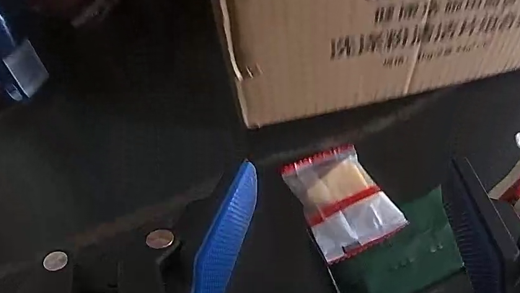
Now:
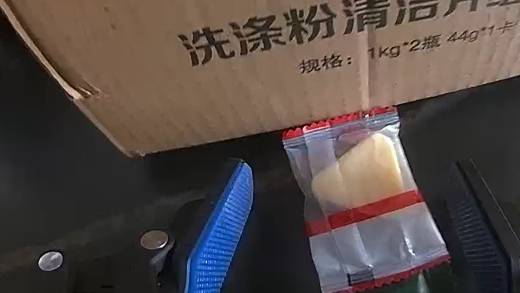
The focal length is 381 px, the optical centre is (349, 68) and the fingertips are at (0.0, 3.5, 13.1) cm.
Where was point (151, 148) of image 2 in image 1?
[269, 119]
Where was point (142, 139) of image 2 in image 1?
[267, 112]
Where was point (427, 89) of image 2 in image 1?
[439, 81]
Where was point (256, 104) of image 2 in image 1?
[350, 87]
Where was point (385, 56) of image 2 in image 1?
[424, 59]
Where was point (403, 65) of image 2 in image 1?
[431, 65]
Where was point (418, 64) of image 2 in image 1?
[438, 64]
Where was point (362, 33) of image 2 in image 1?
[418, 45]
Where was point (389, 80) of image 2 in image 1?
[422, 74]
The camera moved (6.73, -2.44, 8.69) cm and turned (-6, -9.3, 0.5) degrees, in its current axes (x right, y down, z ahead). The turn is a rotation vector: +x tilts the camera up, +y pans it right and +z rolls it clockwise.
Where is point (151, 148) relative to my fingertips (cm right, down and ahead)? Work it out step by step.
In image 1: (269, 119)
Lens distortion: too large to triangulate
Depth by eye ≈ 13.5 cm
Right of the camera ≈ -7.9 cm
Down from the camera ≈ 3.2 cm
From the fingertips = (right, down, depth) - fingertips = (-7.9, 3.2, 13.5) - (0.0, 3.5, 13.1) = (-7.9, -0.3, 0.4) cm
Would closing now pinch that exact spot? no
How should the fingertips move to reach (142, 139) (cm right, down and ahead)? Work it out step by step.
In image 1: (267, 112)
Lens distortion: too large to triangulate
Depth by eye ≈ 12.8 cm
Right of the camera ≈ -7.9 cm
Down from the camera ≈ 2.7 cm
From the fingertips = (right, down, depth) - fingertips = (-7.9, 2.7, 12.8) - (0.0, 3.5, 13.1) = (-7.9, -0.8, -0.3) cm
Would closing now pinch that exact spot? no
